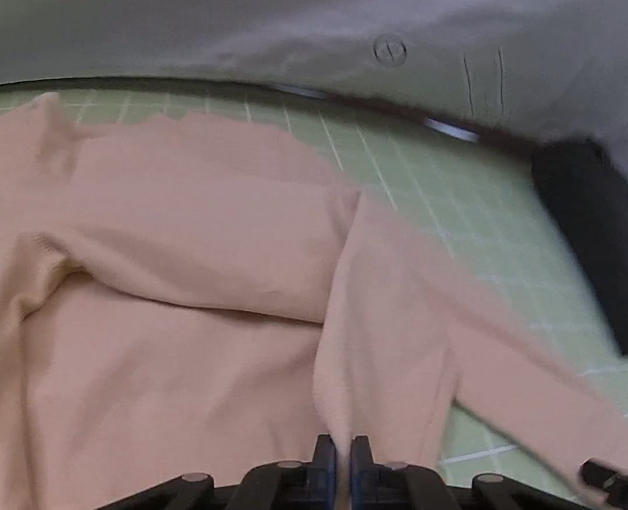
From where this photo was taken, how far away is the peach sweater at [159, 293] in inches?
Answer: Roughly 8.5 in from the viewpoint.
Estimate how far from the lens the spot at pixel [174, 293] is. I need it in inches.
Answer: The camera is 8.6 in from the spot at pixel [174, 293].
Which is farther away in this picture, the spot at pixel [219, 427] or the spot at pixel [419, 118]?
Answer: That's the spot at pixel [419, 118].
I'm trying to tell which is farther from the camera, the spot at pixel [190, 347] or the spot at pixel [182, 162].
Answer: The spot at pixel [182, 162], by depth.
How far is the spot at pixel [151, 334] from me, looking through this camera in inches?
Answer: Close to 8.0 in.
what is distance between the spot at pixel [174, 293] and the peach sweater at [159, 293]
I need it in inches.
Answer: 0.3 in or so.
